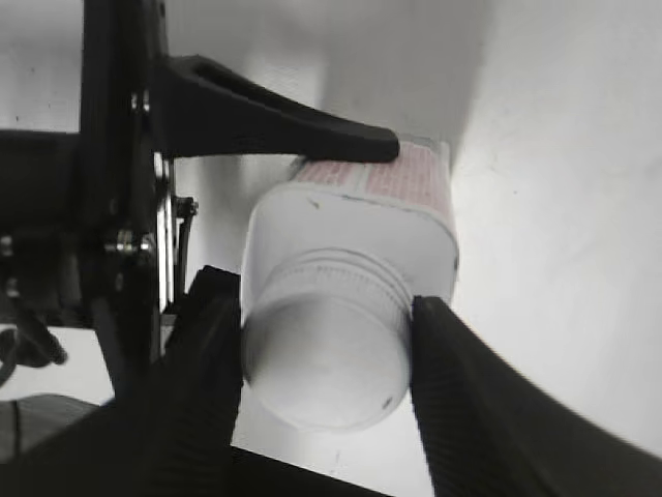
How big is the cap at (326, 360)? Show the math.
Actual size ≈ 4.0 cm
Edge pixels: (326, 250), (326, 430)
Apparent size = 430 - 250 = 180 px
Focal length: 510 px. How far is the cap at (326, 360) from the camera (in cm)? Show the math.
Distance = focal length · actual size / apparent size = 510 · 4.0 / 180 = 11.3 cm
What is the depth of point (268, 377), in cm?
11.1
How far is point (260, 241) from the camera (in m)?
0.130
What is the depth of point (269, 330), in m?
0.108
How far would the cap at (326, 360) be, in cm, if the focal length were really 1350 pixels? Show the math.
Distance = focal length · actual size / apparent size = 1350 · 4.0 / 180 = 30.0 cm
